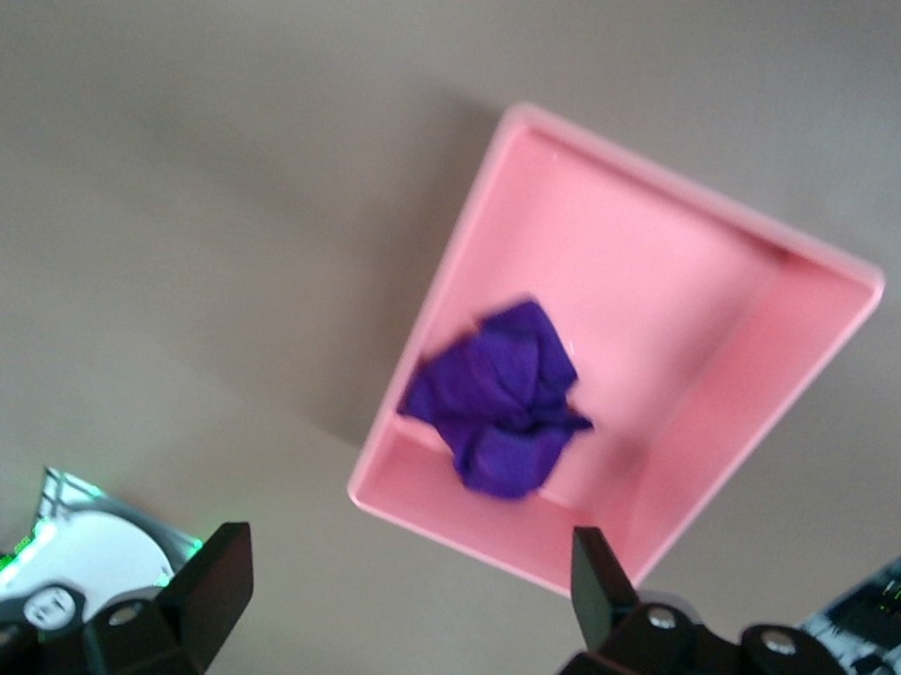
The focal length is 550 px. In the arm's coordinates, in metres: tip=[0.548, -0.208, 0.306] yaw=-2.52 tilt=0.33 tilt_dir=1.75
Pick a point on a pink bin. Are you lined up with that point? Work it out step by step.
Pink bin: pixel (676, 296)
Going straight down, the gripper lands at: (490, 260)
Gap right in the picture ≈ 0.151 m
Gap up in the picture ≈ -0.026 m
Picture right, in the arm's axes = (cos(yaw), sin(yaw)) = (cos(-2.52), sin(-2.52)) = (-0.813, -0.582)
Picture up, in the arm's axes = (-sin(yaw), cos(yaw)) = (0.582, -0.813)
Move = gap right * picture right + gap up * picture up = 0.151 * (-0.813, -0.582) + (-0.026) * (0.582, -0.813) = (-0.138, -0.067) m
Goal = tip + move = (0.548, -0.208) + (-0.138, -0.067) = (0.410, -0.275) m
Distance to move = sqrt((-0.138)^2 + (-0.067)^2) = 0.153 m
Lined up (within 0.02 m)? 0.153 >= 0.02, so no
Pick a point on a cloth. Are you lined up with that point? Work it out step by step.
Cloth: pixel (499, 401)
Going straight down, the gripper lands at: (490, 260)
Gap right in the picture ≈ 0.010 m
Gap up in the picture ≈ -0.119 m
Picture right, in the arm's axes = (cos(yaw), sin(yaw)) = (cos(-2.52), sin(-2.52)) = (-0.813, -0.582)
Picture up, in the arm's axes = (-sin(yaw), cos(yaw)) = (0.582, -0.813)
Move = gap right * picture right + gap up * picture up = 0.010 * (-0.813, -0.582) + (-0.119) * (0.582, -0.813) = (-0.077, 0.091) m
Goal = tip + move = (0.548, -0.208) + (-0.077, 0.091) = (0.471, -0.117) m
Distance to move = sqrt((-0.077)^2 + 0.091^2) = 0.119 m
Lined up (within 0.02 m)? 0.119 >= 0.02, so no
